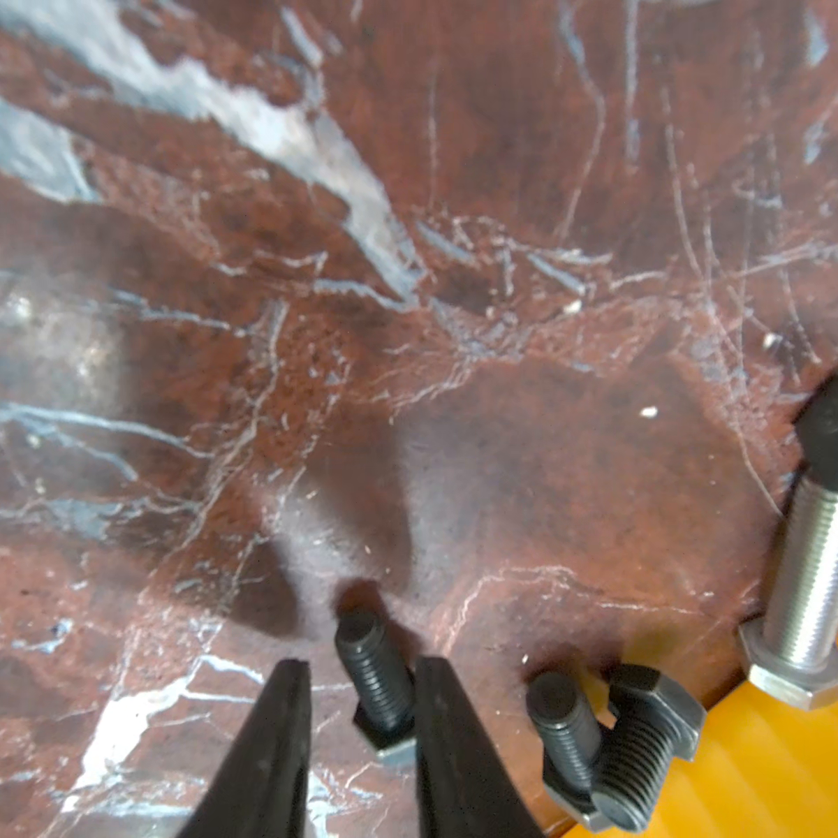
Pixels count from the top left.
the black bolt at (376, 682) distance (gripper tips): 0.005 m
